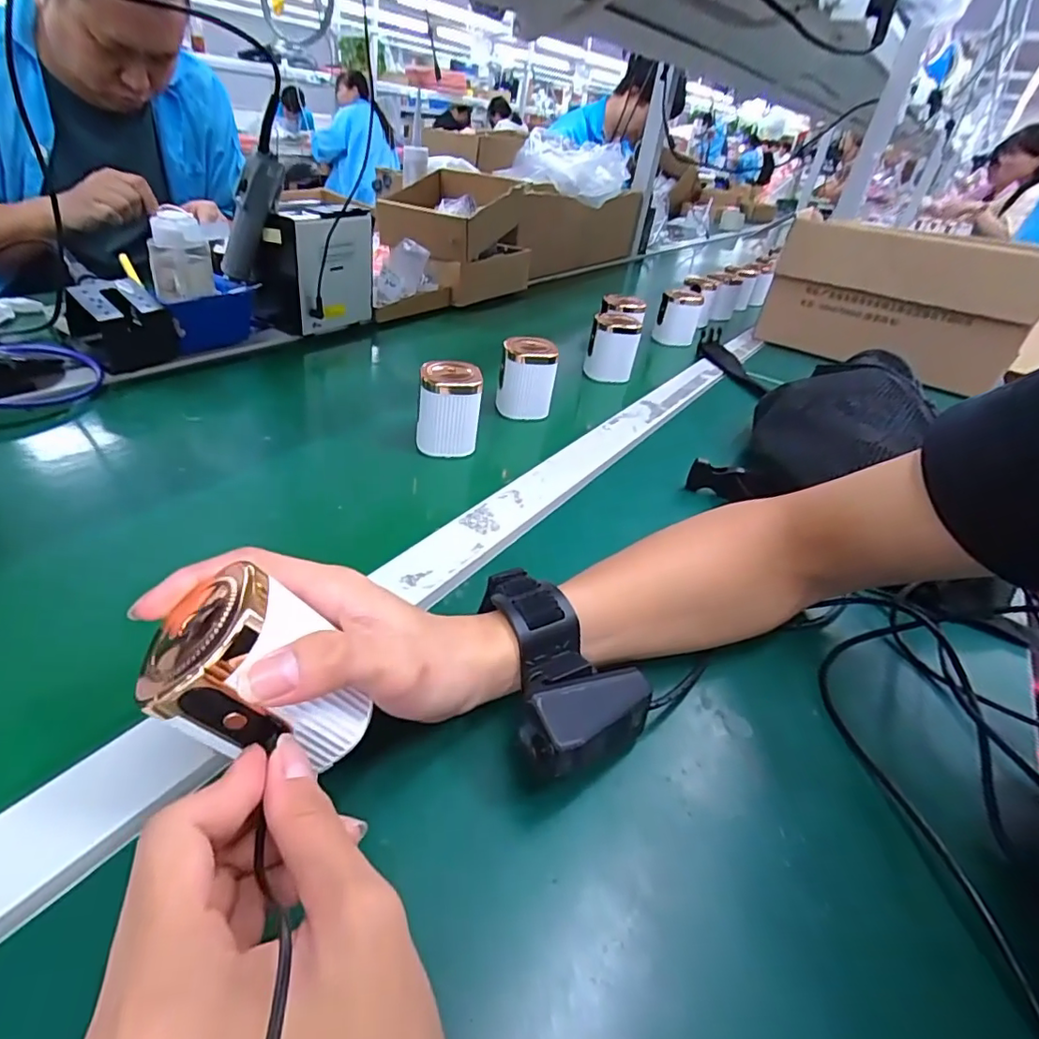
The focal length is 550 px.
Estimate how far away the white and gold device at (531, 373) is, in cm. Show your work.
Opposite edges: (526, 336), (527, 421)
True size ≈ 8.8 cm
Size in pixels = √((527 - 526)² + (421 - 336)²) = 85 px
Depth = focal length × true size / size in pixels = 550 × 8.8 / 85 = 56.9 cm
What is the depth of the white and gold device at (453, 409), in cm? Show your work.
Opposite edges: (453, 360), (447, 459)
True size ≈ 8.9 cm
Size in pixels = √((453 - 447)² + (459 - 360)²) = 99 px
Depth = focal length × true size / size in pixels = 550 × 8.9 / 99 = 49.4 cm
